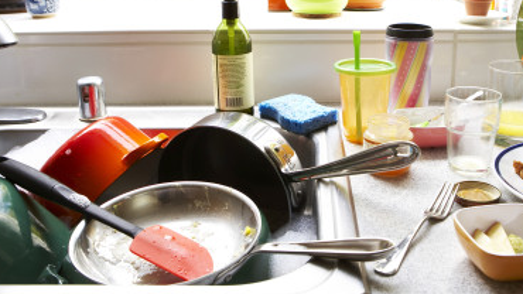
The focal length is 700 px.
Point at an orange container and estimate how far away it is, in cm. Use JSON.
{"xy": [98, 159], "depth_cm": 84.5}
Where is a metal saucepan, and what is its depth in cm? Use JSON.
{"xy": [201, 225], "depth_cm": 79.4}
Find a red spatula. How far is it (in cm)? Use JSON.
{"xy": [143, 242], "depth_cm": 71.2}
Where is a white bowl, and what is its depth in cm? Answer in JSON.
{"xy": [522, 225], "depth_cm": 67.4}
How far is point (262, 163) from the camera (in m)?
0.820
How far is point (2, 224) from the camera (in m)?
0.675
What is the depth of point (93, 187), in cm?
84.3
